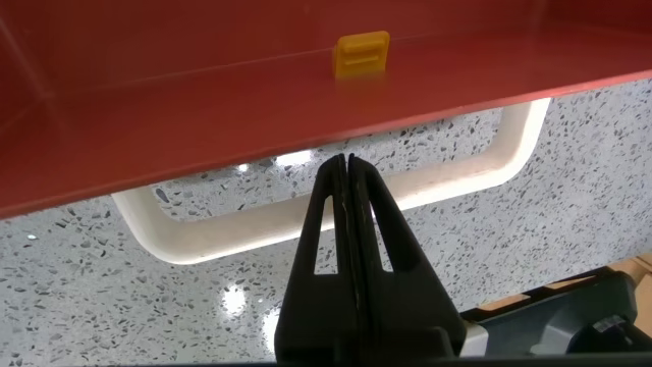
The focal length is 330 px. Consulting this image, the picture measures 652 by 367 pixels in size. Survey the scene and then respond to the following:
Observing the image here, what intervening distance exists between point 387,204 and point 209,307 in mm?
131

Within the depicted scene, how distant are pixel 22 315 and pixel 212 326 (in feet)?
0.282

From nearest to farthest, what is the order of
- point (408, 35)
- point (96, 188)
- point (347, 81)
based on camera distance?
point (96, 188), point (347, 81), point (408, 35)

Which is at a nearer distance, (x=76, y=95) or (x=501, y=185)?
(x=76, y=95)

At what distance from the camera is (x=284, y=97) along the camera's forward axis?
9.4cm

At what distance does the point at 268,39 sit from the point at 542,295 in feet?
1.349

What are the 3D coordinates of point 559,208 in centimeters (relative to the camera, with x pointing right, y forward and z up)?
(16.5, 22.5, -1.8)

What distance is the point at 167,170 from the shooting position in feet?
0.234

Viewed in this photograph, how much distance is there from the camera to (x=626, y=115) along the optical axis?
0.195 m

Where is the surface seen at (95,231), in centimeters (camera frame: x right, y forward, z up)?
(-9.4, 13.7, -2.1)

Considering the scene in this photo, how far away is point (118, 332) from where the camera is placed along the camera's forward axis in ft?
0.555

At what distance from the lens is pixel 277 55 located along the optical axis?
0.117 m

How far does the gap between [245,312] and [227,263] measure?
0.041m

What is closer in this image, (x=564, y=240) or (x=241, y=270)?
(x=241, y=270)

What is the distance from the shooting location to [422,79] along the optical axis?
9.7cm

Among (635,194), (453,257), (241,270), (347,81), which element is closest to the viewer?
(347,81)

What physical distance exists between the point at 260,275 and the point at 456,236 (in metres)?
0.124

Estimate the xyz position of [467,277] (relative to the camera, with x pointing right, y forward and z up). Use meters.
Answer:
(0.106, 0.236, -0.069)

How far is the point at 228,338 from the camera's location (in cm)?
19.6

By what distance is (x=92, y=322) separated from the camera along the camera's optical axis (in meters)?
0.161

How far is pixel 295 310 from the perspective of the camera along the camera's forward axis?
0.069 metres
